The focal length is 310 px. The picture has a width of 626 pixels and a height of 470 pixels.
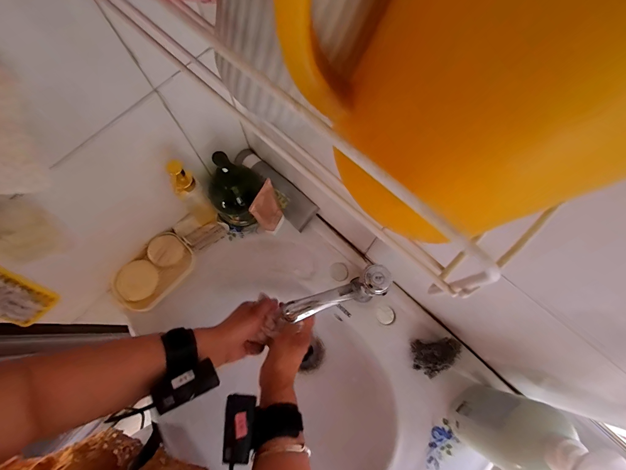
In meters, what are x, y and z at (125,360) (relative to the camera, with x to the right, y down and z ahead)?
(-0.217, 0.145, 0.355)

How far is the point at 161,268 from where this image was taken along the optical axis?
0.516 metres

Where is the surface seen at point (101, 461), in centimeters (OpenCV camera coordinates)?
(-24.1, 25.8, 35.0)

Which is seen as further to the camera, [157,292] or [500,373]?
[157,292]

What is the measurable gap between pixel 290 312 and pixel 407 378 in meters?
0.233

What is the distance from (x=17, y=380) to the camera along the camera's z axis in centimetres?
28.9

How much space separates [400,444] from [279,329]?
25.3 cm

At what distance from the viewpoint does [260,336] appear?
1.485 ft

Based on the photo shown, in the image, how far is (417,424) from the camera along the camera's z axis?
46.9cm

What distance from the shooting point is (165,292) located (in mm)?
502

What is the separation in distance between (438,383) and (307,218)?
0.336 m

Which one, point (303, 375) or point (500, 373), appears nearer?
point (500, 373)

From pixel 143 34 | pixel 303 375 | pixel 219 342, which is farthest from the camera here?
pixel 303 375

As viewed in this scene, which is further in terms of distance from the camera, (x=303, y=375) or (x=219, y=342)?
(x=303, y=375)

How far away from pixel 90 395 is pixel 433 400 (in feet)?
1.501

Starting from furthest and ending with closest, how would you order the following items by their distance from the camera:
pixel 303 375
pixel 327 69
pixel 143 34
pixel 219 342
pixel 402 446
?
pixel 303 375 → pixel 402 446 → pixel 219 342 → pixel 143 34 → pixel 327 69

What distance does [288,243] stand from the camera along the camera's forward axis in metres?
0.547

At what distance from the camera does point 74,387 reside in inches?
12.51

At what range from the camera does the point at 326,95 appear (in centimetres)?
8.9

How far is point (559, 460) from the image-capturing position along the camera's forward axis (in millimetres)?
301

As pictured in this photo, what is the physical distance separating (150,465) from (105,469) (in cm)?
6.0

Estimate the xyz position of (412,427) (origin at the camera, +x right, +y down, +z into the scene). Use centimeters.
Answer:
(15.1, 29.4, 46.9)

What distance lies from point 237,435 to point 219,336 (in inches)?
4.72
